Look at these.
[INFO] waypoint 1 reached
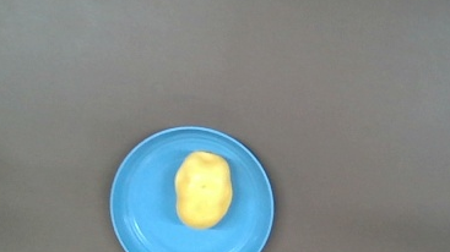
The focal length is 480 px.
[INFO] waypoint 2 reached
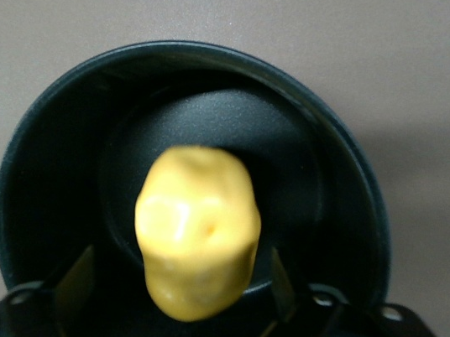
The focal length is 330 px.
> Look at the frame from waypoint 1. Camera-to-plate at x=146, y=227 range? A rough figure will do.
~24 inches
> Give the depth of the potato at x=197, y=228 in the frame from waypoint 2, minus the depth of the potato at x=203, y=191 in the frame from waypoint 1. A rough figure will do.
-16 inches
